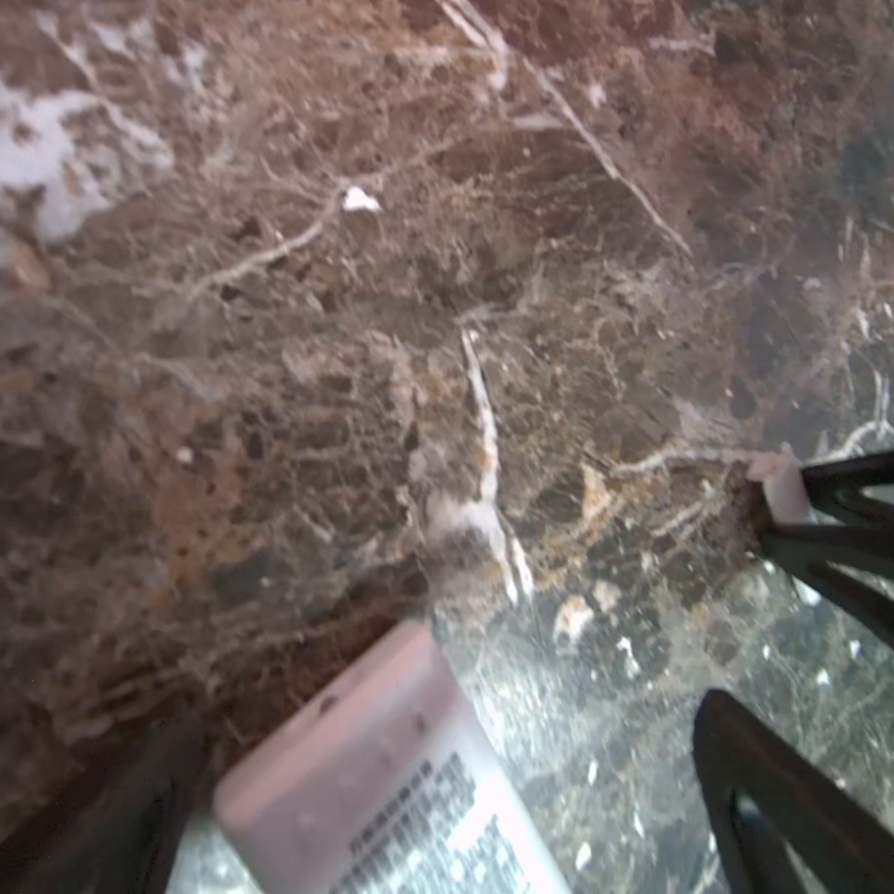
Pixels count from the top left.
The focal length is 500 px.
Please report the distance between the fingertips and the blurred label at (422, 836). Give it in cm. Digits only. 2.7
